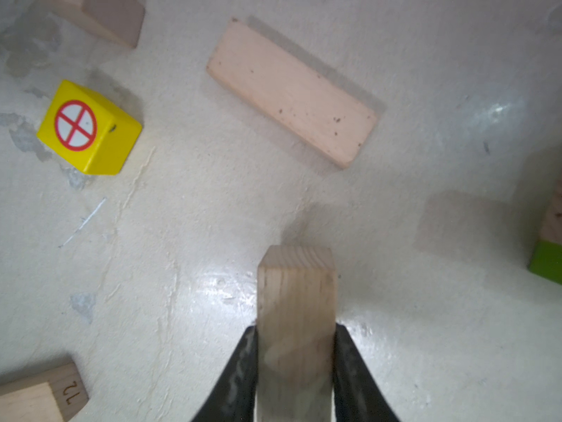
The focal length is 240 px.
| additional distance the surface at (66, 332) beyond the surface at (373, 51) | 41 mm |
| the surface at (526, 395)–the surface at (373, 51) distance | 176 mm |
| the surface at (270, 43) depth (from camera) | 100 mm |
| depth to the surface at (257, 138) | 120 mm |
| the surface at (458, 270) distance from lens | 112 mm |
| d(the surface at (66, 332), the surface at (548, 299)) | 259 mm |
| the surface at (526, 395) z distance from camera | 113 mm |
